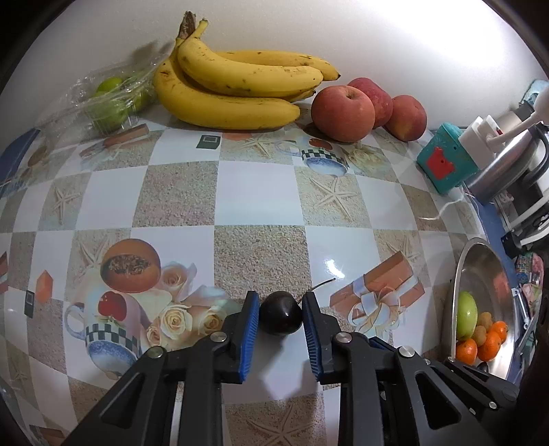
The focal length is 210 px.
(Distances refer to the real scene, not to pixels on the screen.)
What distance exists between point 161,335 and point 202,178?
0.405ft

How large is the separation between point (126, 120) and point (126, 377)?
0.861ft

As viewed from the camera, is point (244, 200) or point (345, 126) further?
point (345, 126)

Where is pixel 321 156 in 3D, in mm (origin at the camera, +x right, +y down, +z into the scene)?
(44, -86, 200)

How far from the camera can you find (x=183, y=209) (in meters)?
0.15

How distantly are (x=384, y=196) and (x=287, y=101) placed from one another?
151 mm

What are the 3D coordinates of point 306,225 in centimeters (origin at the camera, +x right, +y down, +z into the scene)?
(2.2, -1.2, 16.2)

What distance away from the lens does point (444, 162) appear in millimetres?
209

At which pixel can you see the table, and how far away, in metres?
(254, 191), 0.164 metres

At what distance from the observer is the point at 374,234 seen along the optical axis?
0.575ft

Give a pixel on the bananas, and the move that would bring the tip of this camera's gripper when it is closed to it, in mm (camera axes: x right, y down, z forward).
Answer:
[237,85], offset (-38, -182, 26)

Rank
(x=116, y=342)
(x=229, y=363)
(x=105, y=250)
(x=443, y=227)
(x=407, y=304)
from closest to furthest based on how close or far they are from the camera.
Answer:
(x=229, y=363) → (x=116, y=342) → (x=105, y=250) → (x=407, y=304) → (x=443, y=227)

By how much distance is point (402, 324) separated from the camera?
0.15m

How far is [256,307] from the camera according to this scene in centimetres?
11.5

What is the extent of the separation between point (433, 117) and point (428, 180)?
23.2 cm

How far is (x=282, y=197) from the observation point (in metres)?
0.17

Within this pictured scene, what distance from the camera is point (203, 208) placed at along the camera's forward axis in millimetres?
150

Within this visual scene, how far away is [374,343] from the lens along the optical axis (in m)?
0.12

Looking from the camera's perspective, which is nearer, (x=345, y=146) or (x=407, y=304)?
(x=407, y=304)
